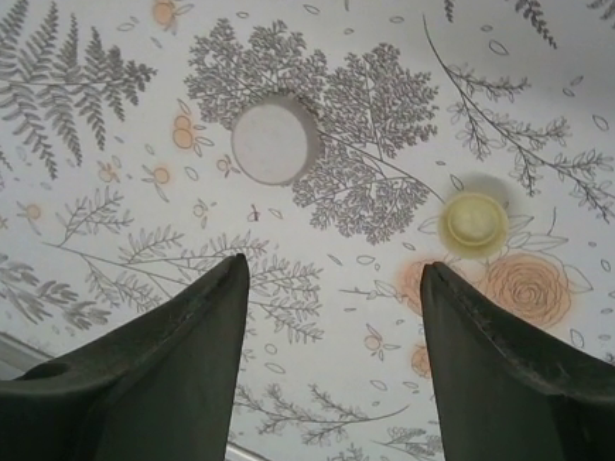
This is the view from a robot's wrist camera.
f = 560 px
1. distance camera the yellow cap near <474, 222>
24.0 centimeters
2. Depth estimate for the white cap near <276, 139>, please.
24.9 centimeters
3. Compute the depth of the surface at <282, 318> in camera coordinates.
29.2 centimeters
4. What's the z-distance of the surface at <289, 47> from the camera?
24.8 centimeters
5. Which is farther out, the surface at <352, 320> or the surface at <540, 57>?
The surface at <352, 320>
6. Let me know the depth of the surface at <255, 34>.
25.1 centimeters
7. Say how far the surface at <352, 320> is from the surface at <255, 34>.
14.5 centimeters
